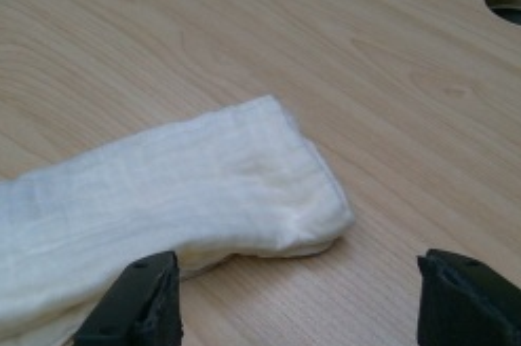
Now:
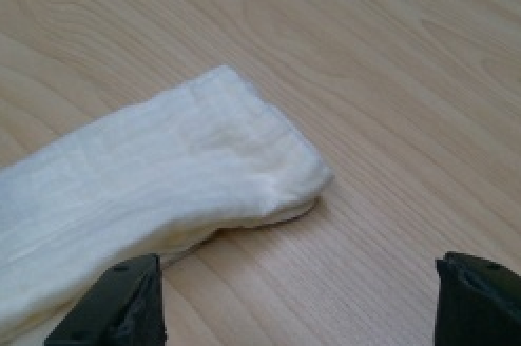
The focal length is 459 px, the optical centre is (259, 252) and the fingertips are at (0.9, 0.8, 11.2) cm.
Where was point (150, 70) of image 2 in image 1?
[91, 104]
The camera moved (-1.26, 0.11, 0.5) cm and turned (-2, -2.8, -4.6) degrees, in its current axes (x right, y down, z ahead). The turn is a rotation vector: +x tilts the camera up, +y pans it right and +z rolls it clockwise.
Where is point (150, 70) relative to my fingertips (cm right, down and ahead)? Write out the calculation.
Same point in image 1: (91, 104)
Lens distortion: small
Without the rotation = (91, 104) rotated by (2, 2.8, 4.6) degrees = (127, 77)
Parallax in x = 127 - 150 = -23 px
Pixels from centre = 127 - 259 = -132 px
Depth = (focal length * move right - pixels from centre * move ahead) / parallax = (459 * (-1.26) - (-132) * 0.5) / (-23) = (-578.34 - (-66)) / (-23) = -512.34 / (-23) = 22.3 cm
Right of the camera = (x - centre x) * depth / focal length = (150 - 259) * 22.3 / 459 = -5.3 cm
Down from the camera = (y - centre y) * depth / focal length = (70 - 252) * 22.3 / 459 = -8.8 cm
From the fingertips = (right, down, depth) - fingertips = (-5.3, -8.8, 22.3) - (0.9, 0.8, 11.2) = (-6.2, -9.6, 11.1) cm
Between the fingers? no
